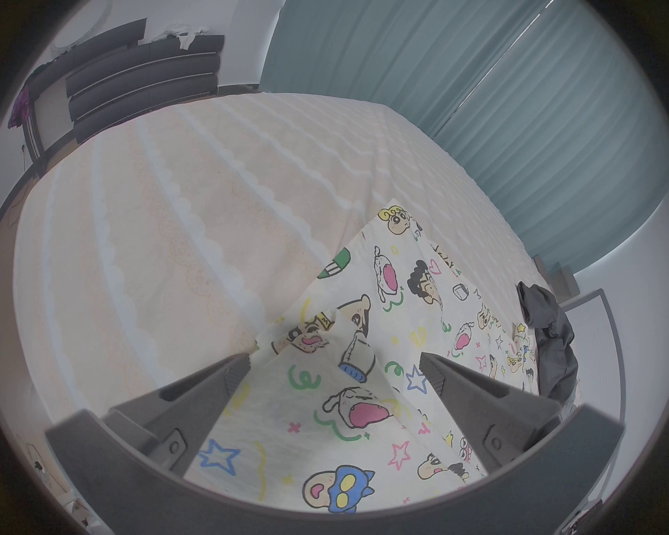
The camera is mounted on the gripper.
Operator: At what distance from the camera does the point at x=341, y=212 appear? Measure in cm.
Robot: 20.3 cm
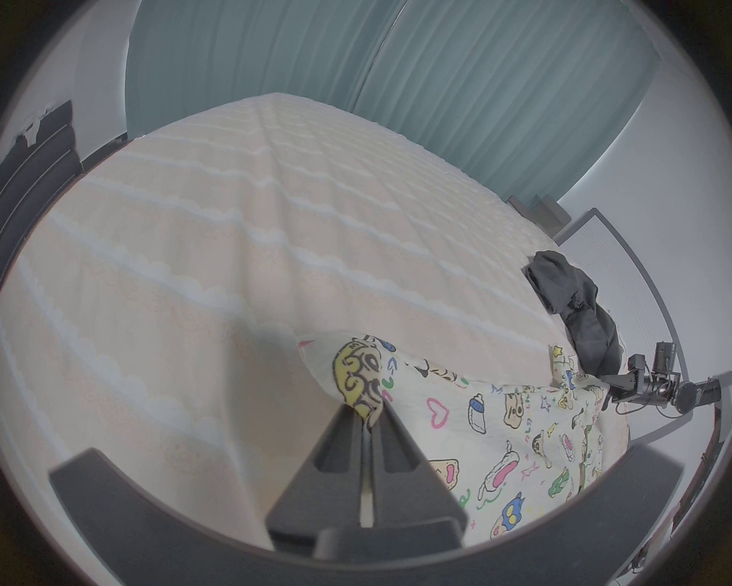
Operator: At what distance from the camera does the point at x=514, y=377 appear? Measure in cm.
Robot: 19.5 cm
